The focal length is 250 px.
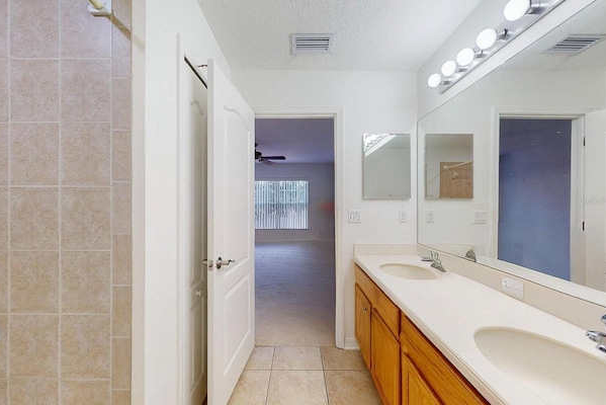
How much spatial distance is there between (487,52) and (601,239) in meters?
1.09

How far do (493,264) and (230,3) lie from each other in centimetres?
204

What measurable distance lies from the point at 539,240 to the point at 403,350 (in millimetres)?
764

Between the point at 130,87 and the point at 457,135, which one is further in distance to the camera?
the point at 457,135

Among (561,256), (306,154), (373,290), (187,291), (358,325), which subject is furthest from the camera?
(306,154)

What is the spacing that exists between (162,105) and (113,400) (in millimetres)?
1177

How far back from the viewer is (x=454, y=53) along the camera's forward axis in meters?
1.67

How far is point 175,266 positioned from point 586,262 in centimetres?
163

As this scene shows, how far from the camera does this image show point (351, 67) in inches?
81.6

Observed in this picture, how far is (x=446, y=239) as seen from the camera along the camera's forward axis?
1.78m

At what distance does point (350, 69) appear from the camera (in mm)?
2103

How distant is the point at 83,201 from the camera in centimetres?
93

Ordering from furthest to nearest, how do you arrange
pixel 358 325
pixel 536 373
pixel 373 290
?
pixel 358 325, pixel 373 290, pixel 536 373

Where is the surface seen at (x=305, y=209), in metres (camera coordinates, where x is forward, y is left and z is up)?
(8.37, -0.05, -0.21)

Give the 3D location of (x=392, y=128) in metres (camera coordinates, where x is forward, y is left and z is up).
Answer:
(2.15, -0.76, 0.64)

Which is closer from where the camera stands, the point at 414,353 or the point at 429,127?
the point at 414,353

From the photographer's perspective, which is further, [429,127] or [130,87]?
[429,127]

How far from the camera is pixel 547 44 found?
1.08 metres

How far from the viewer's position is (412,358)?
105cm

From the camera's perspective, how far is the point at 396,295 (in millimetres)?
1200

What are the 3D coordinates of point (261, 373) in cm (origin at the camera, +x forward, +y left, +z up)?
(182, 31, -124)

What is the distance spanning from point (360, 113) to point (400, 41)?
57 cm

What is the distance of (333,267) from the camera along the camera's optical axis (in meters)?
5.05
